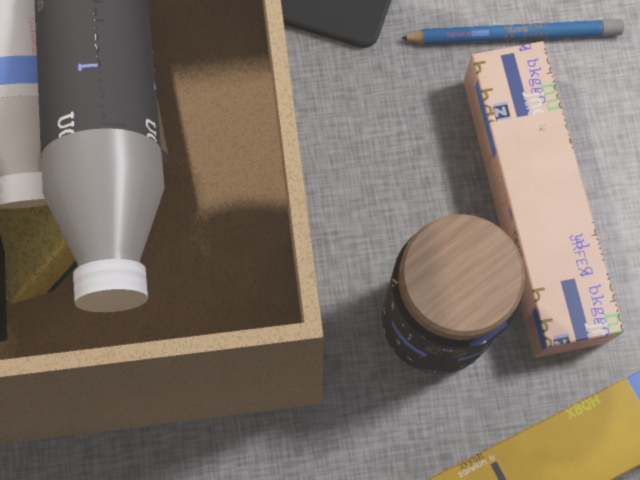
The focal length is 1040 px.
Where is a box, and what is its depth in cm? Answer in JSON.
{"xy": [541, 199], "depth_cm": 59.6}
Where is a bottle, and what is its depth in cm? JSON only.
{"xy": [100, 141], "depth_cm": 43.2}
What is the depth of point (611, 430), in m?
0.56
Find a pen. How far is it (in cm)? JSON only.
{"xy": [517, 32], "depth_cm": 65.6}
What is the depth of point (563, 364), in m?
0.61
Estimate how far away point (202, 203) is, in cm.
63.3
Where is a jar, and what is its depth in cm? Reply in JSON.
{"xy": [452, 293], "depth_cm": 50.1}
